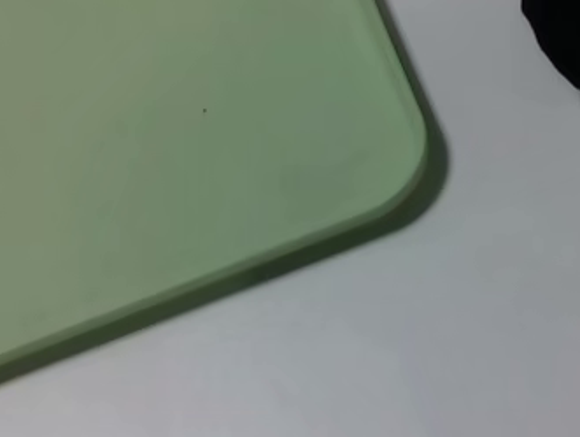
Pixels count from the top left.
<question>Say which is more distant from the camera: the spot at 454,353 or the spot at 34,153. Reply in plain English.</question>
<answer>The spot at 34,153.</answer>
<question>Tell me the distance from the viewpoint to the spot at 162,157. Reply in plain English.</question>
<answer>Close to 43.5 cm.</answer>
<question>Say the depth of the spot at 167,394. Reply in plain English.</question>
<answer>Looks like 39.1 cm.</answer>
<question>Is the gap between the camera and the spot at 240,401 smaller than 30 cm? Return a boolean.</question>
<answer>false</answer>
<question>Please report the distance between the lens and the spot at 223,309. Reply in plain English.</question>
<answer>The depth is 40.0 cm.</answer>
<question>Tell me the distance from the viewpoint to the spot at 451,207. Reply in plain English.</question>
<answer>39.2 cm from the camera.</answer>
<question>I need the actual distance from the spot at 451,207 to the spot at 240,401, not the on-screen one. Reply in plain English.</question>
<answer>I get 10.4 cm.</answer>
